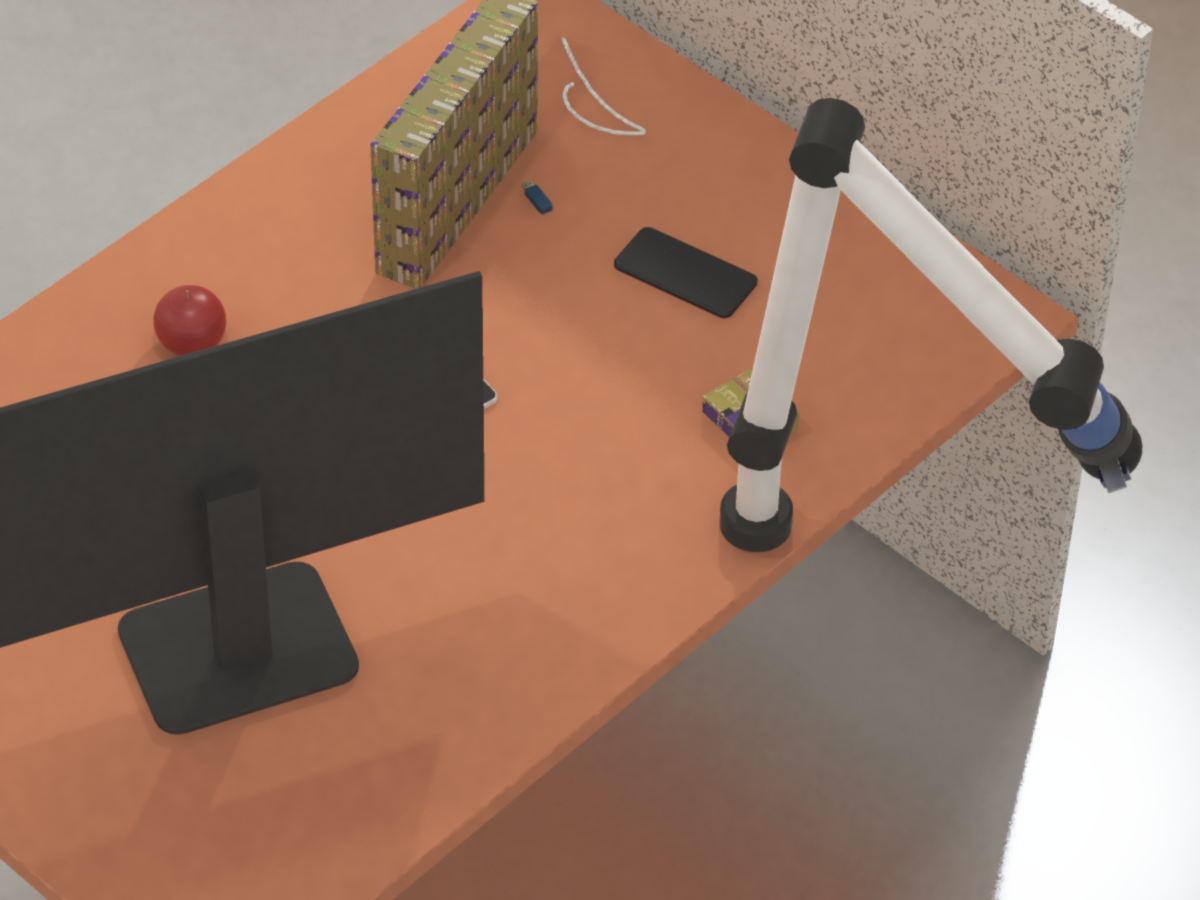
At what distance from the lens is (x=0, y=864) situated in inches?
186.51

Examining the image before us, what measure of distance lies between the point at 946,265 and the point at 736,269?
0.75m

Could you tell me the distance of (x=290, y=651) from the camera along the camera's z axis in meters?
4.15

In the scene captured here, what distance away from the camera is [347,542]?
4.10 m

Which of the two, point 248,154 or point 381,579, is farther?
point 248,154

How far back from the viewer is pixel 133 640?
4.15 meters

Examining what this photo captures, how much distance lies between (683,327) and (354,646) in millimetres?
574

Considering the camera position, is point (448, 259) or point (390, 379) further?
point (448, 259)

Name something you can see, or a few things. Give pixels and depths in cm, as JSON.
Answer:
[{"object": "phone", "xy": [685, 272], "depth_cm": 451.5}, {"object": "plug", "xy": [537, 197], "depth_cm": 458.7}]

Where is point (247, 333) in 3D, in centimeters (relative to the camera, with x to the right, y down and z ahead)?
(-39.1, -12.9, 445.5)

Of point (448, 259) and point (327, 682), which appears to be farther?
point (448, 259)

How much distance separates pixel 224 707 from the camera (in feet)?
13.45

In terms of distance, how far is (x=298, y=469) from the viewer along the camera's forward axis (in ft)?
13.07

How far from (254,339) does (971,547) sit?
1390 millimetres

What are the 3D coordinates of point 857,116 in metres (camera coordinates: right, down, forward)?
(0.246, -0.318, 3.830)

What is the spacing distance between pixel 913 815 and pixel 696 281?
0.74m

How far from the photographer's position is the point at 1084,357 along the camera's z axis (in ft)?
12.43

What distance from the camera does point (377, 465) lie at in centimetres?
402.8
